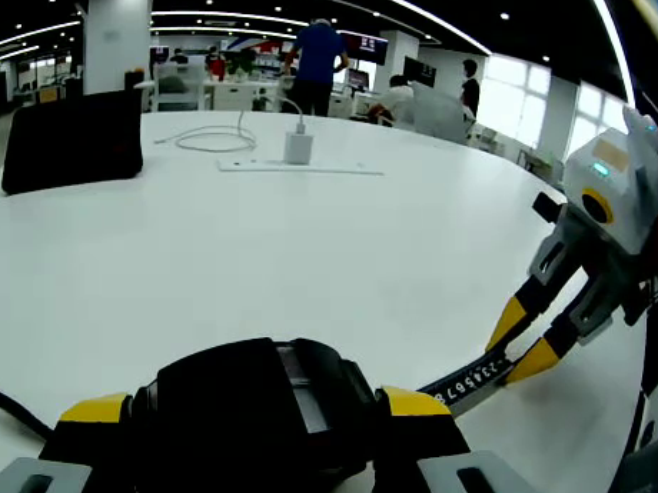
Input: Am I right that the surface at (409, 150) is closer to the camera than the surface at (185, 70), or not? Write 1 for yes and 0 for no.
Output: 1
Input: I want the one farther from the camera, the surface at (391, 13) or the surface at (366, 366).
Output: surface at (391, 13)
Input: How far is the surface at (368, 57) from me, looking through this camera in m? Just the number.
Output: 3.28
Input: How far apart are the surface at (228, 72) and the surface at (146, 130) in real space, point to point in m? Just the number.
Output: 3.48
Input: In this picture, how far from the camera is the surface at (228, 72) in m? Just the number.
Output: 3.30
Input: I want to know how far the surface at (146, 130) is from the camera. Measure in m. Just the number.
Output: 0.56
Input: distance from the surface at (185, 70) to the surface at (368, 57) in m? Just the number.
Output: 2.20
